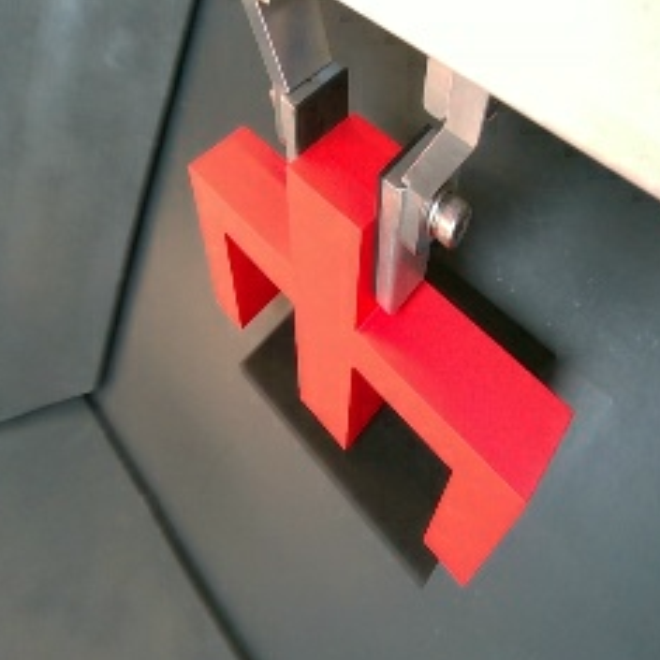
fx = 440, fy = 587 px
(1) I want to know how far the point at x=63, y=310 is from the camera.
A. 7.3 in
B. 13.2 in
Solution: B.
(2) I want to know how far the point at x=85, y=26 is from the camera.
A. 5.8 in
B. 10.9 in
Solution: B.
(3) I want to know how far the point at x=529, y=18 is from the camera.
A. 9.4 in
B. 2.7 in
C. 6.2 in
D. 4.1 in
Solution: B.
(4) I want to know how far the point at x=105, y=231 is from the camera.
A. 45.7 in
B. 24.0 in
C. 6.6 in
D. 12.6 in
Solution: D.
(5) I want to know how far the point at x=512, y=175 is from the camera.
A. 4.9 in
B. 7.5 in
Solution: B.
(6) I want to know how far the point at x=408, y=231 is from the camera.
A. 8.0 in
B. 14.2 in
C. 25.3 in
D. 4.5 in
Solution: D.
